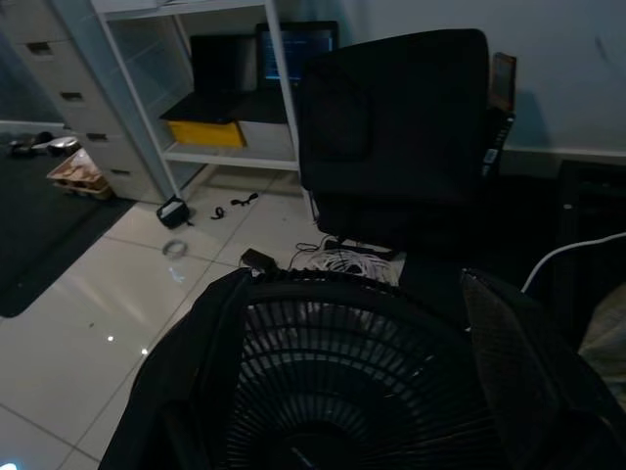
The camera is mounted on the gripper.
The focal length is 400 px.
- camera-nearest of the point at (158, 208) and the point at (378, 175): The point at (378, 175)
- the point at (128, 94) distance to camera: 1.22 m
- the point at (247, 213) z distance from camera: 1.34 m
